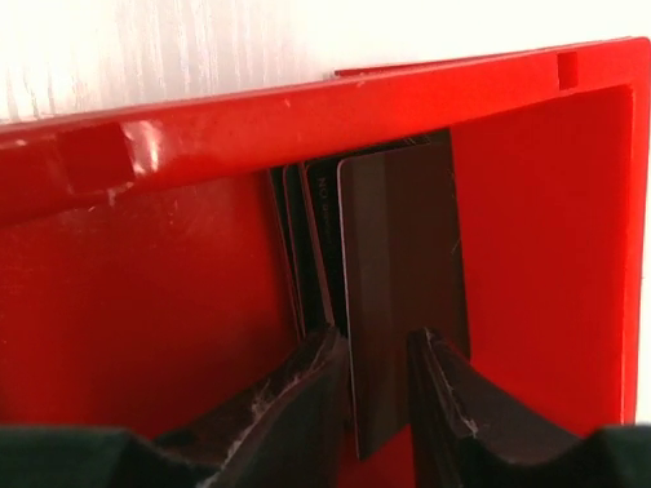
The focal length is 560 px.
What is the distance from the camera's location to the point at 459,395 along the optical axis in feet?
0.288

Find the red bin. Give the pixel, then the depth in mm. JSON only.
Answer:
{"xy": [164, 138], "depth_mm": 68}

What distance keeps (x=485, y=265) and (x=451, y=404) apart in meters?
0.097

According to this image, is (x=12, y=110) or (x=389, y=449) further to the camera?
(x=389, y=449)

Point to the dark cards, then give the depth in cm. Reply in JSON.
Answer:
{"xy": [398, 269], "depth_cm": 16.3}

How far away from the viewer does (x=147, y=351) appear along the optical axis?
0.151m

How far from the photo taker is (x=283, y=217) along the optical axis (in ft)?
0.518

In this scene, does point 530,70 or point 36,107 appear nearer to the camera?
point 530,70

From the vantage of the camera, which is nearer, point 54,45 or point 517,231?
point 54,45

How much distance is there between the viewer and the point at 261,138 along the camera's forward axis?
7.4 cm

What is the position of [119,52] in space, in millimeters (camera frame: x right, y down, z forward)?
(-47, -45, 137)

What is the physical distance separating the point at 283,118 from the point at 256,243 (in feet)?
0.293

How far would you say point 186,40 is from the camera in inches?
5.69

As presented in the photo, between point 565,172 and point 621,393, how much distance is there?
0.065 metres

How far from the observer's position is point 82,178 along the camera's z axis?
0.212 feet

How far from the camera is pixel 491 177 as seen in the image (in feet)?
0.529

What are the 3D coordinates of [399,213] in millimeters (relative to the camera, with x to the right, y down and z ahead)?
(22, -9, 160)

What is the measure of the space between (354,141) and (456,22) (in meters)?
0.131

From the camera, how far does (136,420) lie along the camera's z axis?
0.499 ft
